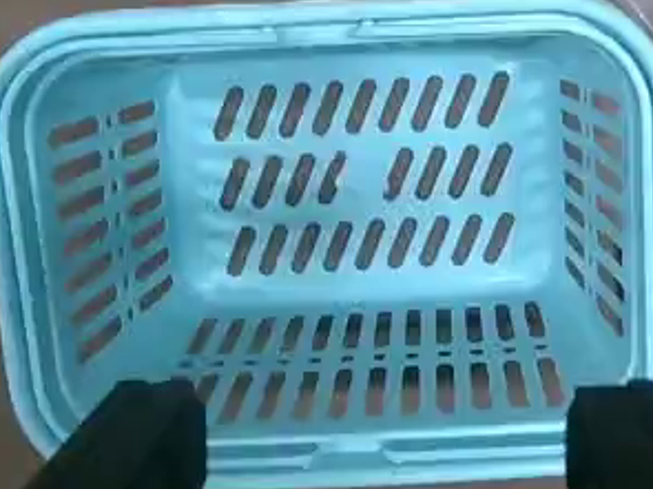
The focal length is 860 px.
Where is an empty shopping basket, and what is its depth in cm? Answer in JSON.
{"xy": [326, 235], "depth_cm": 57.8}
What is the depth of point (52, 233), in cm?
42.1
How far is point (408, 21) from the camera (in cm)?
38.7
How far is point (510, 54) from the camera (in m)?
0.558
